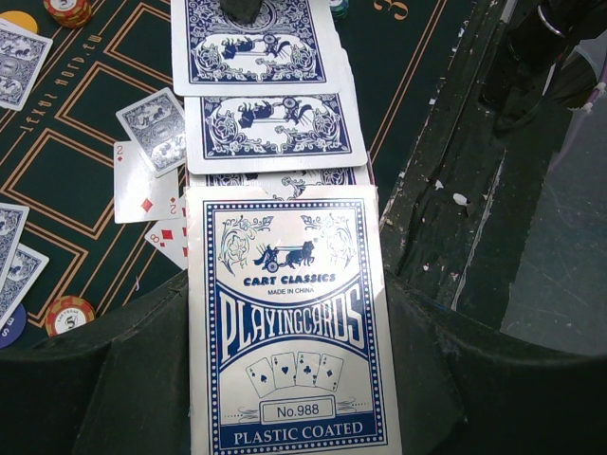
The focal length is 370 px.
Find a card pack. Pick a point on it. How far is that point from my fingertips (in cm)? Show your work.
Where the fingertips would meet: pixel (291, 276), depth ≈ 14.9 cm
Card pack: pixel (289, 323), depth ≈ 11.6 cm
Ahead = object depth − fingertip depth = 11.6 − 14.9 = -3.3 cm
Right of the fingertips ≈ 0.0 cm
Down from the fingertips ≈ 1.1 cm
Total distance = √(ahead² + right² + down²) = √((-3.3)² + 0.0² + 1.1²) = 3.5 cm
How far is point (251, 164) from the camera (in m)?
0.129
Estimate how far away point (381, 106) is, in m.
0.430
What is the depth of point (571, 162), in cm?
44.5
